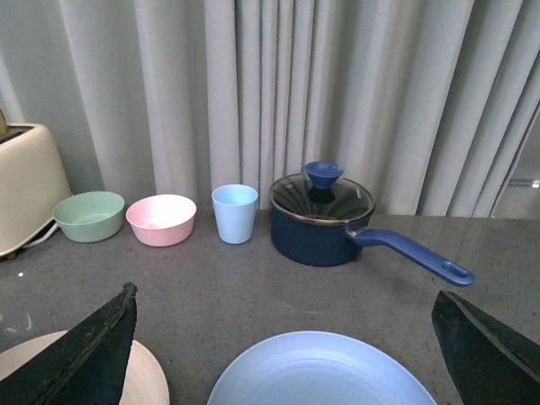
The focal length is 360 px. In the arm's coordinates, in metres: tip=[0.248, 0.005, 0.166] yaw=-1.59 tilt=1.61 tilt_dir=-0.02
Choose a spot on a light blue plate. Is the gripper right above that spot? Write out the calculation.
Light blue plate: pixel (301, 382)
Spot straight below the gripper: below the image
Gap right in the image ≈ 0.038 m
Gap up in the image ≈ 0.174 m
Image right, in the arm's axes = (cos(yaw), sin(yaw)) = (cos(-1.59), sin(-1.59)) = (-0.019, -1.000)
Image up, in the arm's axes = (-sin(yaw), cos(yaw)) = (1.000, -0.019)
Move = gap right * image right + gap up * image up = 0.038 * (-0.019, -1.000) + 0.174 * (1.000, -0.019) = (0.173, -0.041) m
Goal = tip + move = (0.248, 0.005) + (0.173, -0.041) = (0.421, -0.036) m
Distance to move = sqrt(0.173^2 + (-0.041)^2) = 0.178 m
Lined up (within 0.02 m)? 0.178 >= 0.02, so no
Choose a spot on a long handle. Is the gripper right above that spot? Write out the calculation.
Long handle: pixel (443, 267)
Spot straight below the gripper: below the image
Gap right in the image ≈ 0.209 m
Gap up in the image ≈ 0.261 m
Image right, in the arm's axes = (cos(yaw), sin(yaw)) = (cos(-1.59), sin(-1.59)) = (-0.019, -1.000)
Image up, in the arm's axes = (-sin(yaw), cos(yaw)) = (1.000, -0.019)
Move = gap right * image right + gap up * image up = 0.209 * (-0.019, -1.000) + 0.261 * (1.000, -0.019) = (0.257, -0.214) m
Goal = tip + move = (0.248, 0.005) + (0.257, -0.214) = (0.505, -0.209) m
Distance to move = sqrt(0.257^2 + (-0.214)^2) = 0.334 m
Lined up (within 0.02 m)? 0.334 >= 0.02, so no
